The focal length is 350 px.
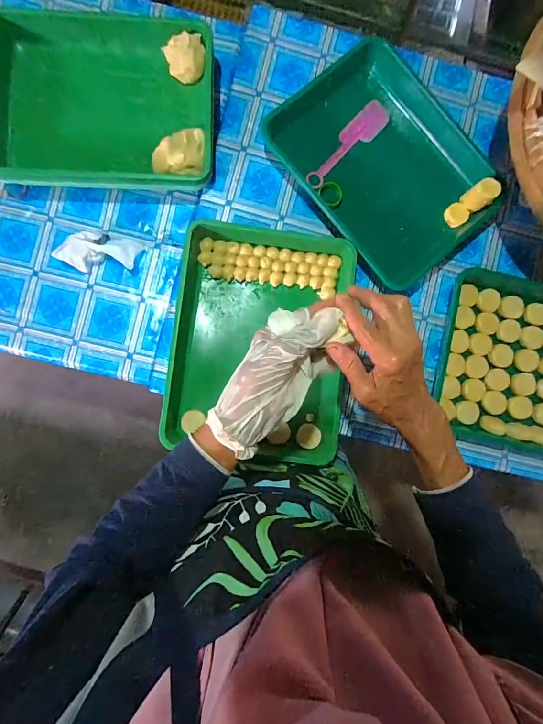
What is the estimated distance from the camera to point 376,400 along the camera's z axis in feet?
1.16

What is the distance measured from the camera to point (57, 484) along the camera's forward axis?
128.1 cm

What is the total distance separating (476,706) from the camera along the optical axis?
6.90 inches

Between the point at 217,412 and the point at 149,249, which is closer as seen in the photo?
the point at 217,412

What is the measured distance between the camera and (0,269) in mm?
599

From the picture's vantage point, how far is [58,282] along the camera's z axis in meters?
0.60

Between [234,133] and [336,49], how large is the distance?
0.793ft

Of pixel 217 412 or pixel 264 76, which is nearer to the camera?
pixel 217 412

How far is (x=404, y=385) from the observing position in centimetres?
35.0

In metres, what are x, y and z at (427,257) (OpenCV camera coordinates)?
(0.273, -0.184, 0.612)

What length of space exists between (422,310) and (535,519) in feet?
3.88

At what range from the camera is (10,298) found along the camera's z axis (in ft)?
1.96

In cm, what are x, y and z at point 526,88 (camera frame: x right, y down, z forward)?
(35.0, -37.5, 47.5)

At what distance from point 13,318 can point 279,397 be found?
52.8 cm

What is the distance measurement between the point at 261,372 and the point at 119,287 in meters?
0.40

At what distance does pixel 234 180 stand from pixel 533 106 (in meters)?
0.44

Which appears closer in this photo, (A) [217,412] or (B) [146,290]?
(A) [217,412]

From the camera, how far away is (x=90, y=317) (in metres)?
0.61

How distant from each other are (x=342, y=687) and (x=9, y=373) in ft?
4.52

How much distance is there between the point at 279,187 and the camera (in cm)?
60.1

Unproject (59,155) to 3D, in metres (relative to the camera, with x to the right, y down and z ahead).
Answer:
(-0.382, -0.371, 0.612)
